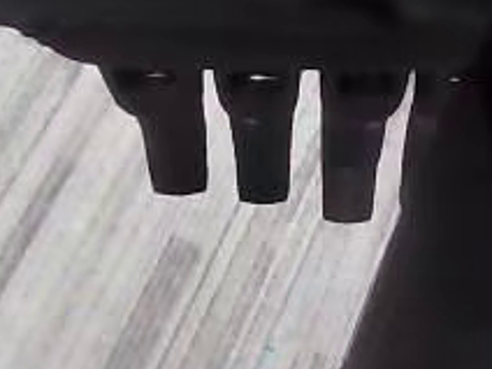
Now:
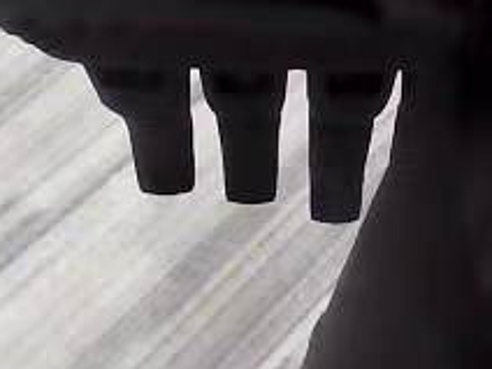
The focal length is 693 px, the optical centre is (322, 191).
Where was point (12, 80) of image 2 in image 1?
moved
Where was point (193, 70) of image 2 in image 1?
on the gripper
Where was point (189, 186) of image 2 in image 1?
on the gripper
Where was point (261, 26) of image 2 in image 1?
on the gripper
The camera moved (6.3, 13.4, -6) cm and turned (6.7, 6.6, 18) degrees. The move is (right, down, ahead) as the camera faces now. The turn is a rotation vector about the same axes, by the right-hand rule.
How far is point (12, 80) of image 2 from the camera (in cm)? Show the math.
In image 1: it moved, so can't triangulate
Estimated depth ~ 5.1 cm
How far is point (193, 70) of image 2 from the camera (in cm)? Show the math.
In image 1: it moves with the camera, so can't triangulate
Estimated depth ~ 6.0 cm
